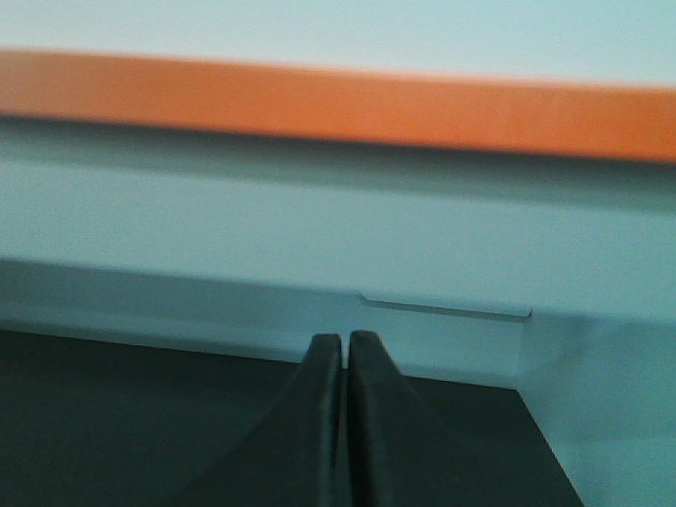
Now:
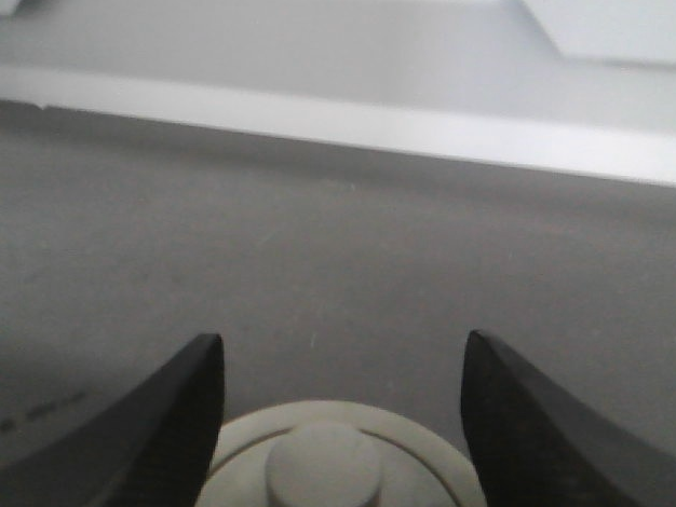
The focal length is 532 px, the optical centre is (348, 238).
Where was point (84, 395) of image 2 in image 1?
out of view
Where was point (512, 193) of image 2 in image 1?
hidden
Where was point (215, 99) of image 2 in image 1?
[123, 321]
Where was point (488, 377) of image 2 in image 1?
on the gripper
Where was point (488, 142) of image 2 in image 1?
hidden
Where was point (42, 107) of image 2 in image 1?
out of view
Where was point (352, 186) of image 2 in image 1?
[229, 390]
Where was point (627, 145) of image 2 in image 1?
[419, 353]
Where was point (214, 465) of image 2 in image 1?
out of view
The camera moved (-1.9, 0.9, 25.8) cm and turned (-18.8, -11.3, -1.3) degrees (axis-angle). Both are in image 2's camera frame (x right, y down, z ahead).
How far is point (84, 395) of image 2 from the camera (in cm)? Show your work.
Match in image 1: out of view, so can't triangulate
Estimated depth ≈ 25.7 cm
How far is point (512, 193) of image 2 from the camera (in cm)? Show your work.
Match in image 1: hidden, so can't triangulate
Estimated depth ≈ 54.2 cm
